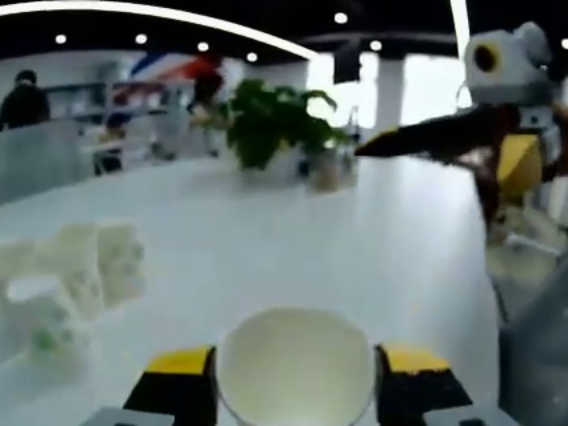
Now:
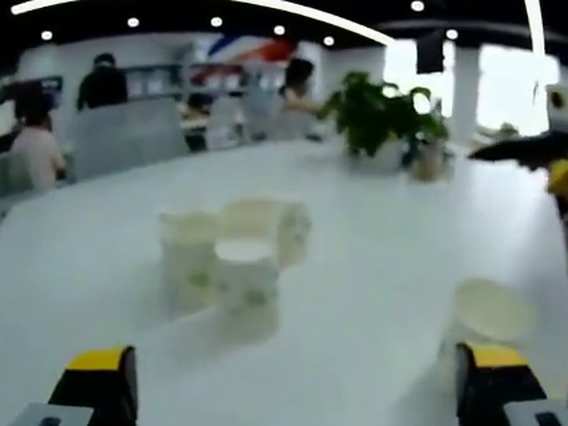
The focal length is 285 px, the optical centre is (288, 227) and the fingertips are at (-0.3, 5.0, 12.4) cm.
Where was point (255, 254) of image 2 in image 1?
[33, 291]
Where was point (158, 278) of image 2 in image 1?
out of view
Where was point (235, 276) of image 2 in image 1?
[21, 316]
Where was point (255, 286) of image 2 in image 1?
[39, 327]
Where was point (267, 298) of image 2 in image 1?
[57, 341]
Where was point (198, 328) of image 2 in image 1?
[18, 370]
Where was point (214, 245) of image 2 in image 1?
[10, 282]
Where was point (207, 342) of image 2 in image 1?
[25, 385]
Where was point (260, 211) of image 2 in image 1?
[80, 239]
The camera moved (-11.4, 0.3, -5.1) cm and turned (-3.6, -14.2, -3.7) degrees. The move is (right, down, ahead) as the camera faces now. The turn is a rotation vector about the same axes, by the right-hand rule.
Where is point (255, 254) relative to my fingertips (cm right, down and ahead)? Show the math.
Same point in image 1: (33, 291)
Lens distortion: too large to triangulate
Depth ≈ 23.0 cm
Right of the camera = (x − centre x) × depth ÷ focal length = (255 − 288) × 23.0 ÷ 285 = -2.7 cm
Down from the camera = (y − centre y) × depth ÷ focal length = (254 − 227) × 23.0 ÷ 285 = 2.2 cm
Offset = (right, down, depth) − fingertips = (-2.7, 2.2, 23.0) − (-0.3, 5.0, 12.4) = (-2.4, -2.8, 10.6) cm
Between the fingers? no
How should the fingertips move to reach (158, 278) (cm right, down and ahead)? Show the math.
Same point in image 1: out of view, so can't triangulate
Depth ≈ 32.8 cm
Right of the camera ≈ -16.4 cm
Down from the camera ≈ 6.5 cm
Offset = (right, down, depth) − fingertips = (-16.4, 6.5, 32.8) − (-0.3, 5.0, 12.4) = (-16.1, 1.5, 20.4) cm
Between the fingers? no
